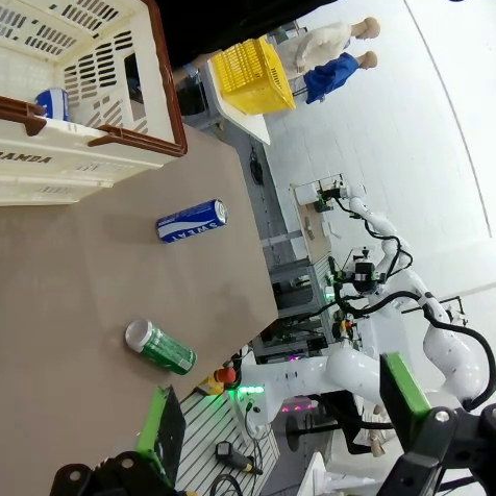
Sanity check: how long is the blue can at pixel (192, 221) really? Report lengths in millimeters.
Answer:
about 143 millimetres
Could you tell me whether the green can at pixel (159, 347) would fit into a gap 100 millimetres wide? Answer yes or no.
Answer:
yes
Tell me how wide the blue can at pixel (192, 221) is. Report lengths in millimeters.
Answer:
about 50 millimetres
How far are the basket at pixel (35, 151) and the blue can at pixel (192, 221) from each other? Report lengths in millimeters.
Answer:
about 418 millimetres
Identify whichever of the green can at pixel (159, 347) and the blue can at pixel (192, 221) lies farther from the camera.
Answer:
the blue can
